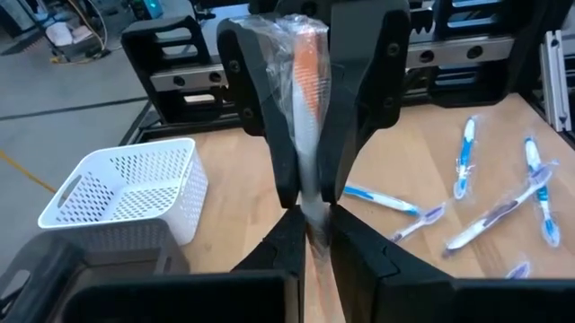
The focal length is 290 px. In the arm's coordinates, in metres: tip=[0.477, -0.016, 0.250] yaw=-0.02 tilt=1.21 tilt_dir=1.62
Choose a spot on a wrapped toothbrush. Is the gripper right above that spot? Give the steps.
Wrapped toothbrush: at (305, 81)
Where the gripper would land: (316, 214)
Error right in the picture ≈ 0.003 m
Error up in the picture ≈ 0.017 m
Picture right, in the arm's axes = (cos(yaw), sin(yaw)) = (cos(-0.02), sin(-0.02)) = (1.000, -0.020)
Picture up, in the arm's axes = (-sin(yaw), cos(yaw)) = (0.020, 1.000)
Move = error right * picture right + error up * picture up = 0.003 * (1.000, -0.020) + 0.017 * (0.020, 1.000) = (0.003, 0.017) m
Goal = tip + move = (0.477, -0.016) + (0.003, 0.017) = (0.480, 0.001) m
Distance to move = sqrt(0.003^2 + 0.017^2) = 0.017 m
Lined up (within 0.02 m)? 0.017 < 0.02, so yes
